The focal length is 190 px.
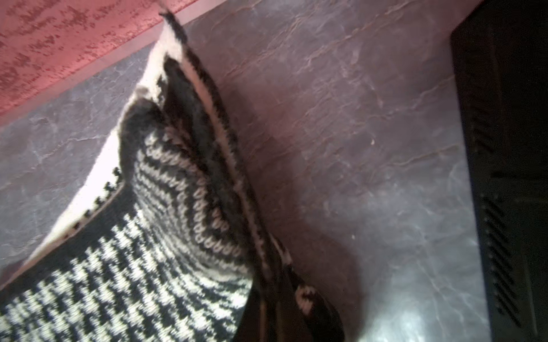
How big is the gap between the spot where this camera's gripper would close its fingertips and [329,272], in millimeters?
60

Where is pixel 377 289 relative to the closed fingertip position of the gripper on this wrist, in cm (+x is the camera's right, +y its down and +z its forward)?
(7.1, 2.5, 3.3)

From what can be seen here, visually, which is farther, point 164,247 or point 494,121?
point 164,247

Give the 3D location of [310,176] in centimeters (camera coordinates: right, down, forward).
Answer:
(2.9, 0.6, 14.1)

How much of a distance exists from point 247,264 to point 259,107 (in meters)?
0.106

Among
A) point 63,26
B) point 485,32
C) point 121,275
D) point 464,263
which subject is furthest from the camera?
point 63,26

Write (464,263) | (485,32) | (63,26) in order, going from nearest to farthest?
(485,32), (464,263), (63,26)

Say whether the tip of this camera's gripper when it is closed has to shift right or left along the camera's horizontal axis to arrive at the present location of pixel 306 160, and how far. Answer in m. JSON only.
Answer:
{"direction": "right", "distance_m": 0.026}

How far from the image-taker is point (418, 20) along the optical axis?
12.8cm

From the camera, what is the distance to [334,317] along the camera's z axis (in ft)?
0.401

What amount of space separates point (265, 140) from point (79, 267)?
177 millimetres

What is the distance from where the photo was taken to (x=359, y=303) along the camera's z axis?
0.130 meters

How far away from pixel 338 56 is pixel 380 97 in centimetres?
4.0

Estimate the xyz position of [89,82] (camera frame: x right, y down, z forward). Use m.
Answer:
(-0.182, -0.080, 0.192)

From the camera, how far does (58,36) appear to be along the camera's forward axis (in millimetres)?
174

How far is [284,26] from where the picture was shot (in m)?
0.148

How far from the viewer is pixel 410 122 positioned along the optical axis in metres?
0.127

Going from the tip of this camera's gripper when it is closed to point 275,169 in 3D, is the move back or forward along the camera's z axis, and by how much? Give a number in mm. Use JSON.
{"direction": "forward", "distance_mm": 51}

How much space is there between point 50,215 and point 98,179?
0.087 metres

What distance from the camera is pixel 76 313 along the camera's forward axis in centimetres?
15.4

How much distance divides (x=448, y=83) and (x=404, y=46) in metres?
0.036

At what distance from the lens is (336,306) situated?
0.438 feet

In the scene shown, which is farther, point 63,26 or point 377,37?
point 63,26

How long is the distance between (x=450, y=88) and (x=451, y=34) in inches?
1.21

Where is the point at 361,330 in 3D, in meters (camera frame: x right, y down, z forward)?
(0.061, 0.102, 0.129)

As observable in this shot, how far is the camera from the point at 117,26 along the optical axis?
0.178 m
